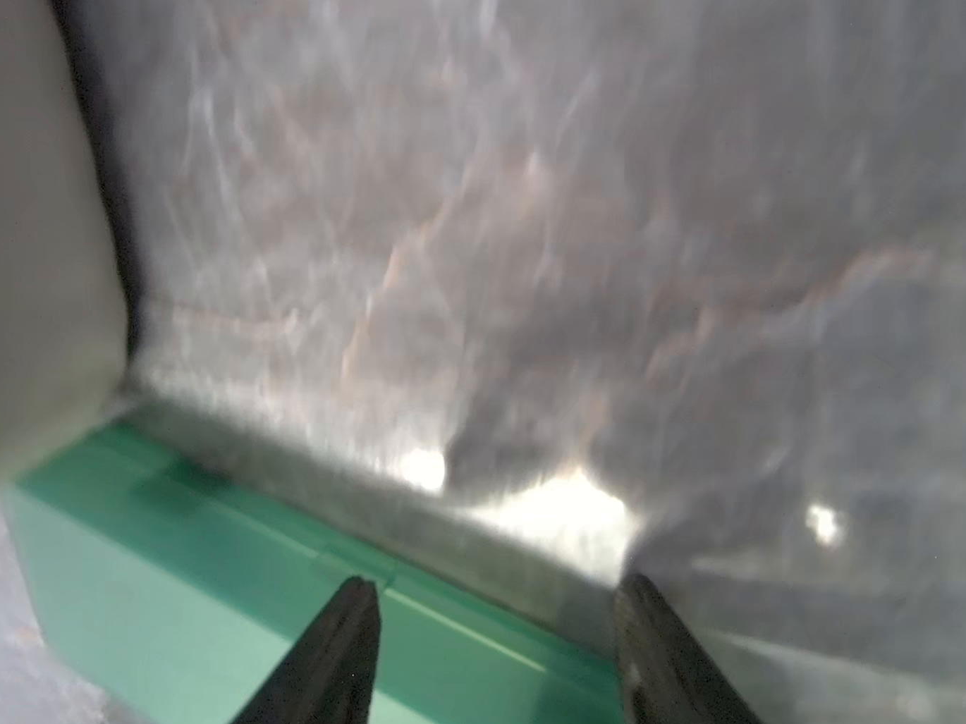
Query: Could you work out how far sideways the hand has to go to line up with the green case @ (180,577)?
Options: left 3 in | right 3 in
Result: left 3 in
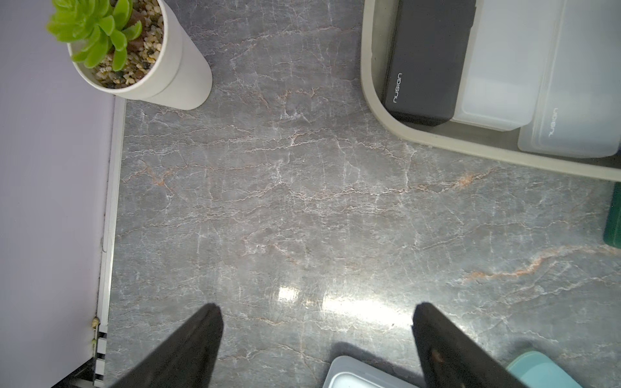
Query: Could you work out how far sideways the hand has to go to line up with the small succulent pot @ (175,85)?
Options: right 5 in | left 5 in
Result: left 5 in
